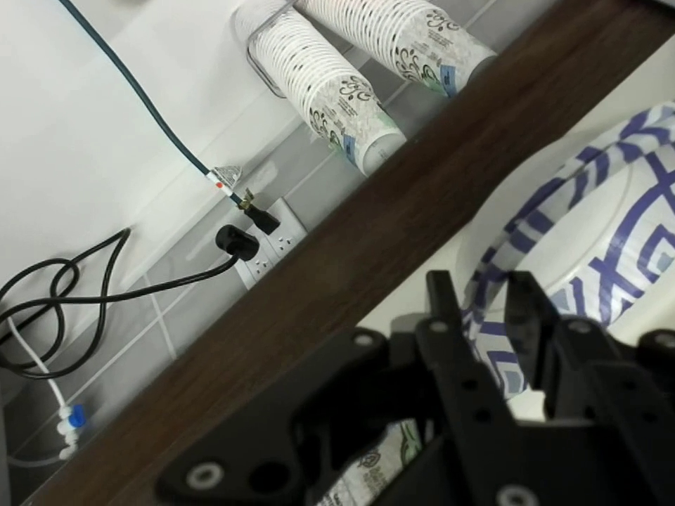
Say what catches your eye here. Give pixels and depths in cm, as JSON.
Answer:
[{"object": "shallow blue-and-white paper bowl", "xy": [643, 225], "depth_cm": 24.8}]

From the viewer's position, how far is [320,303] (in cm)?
23.1

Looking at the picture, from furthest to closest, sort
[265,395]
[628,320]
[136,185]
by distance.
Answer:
[136,185], [628,320], [265,395]

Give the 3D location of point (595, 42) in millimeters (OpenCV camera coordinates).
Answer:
(109, -90, 210)

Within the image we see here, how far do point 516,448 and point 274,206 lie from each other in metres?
0.705

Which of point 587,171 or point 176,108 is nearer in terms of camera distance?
point 587,171

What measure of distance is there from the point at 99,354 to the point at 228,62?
50.1cm

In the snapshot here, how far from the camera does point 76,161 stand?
82.0 cm

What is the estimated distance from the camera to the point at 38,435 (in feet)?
2.746

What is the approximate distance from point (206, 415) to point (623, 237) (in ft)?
0.727

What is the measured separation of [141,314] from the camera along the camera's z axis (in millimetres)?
834

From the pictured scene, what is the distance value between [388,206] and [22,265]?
2.796 feet

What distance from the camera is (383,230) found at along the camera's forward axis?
0.229m

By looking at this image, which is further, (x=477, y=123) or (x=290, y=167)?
(x=290, y=167)

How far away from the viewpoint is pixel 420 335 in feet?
0.407

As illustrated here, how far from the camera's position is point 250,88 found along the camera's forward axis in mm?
873

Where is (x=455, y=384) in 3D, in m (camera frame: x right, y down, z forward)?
(0.022, 0.025, 0.095)

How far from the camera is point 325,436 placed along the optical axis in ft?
0.332
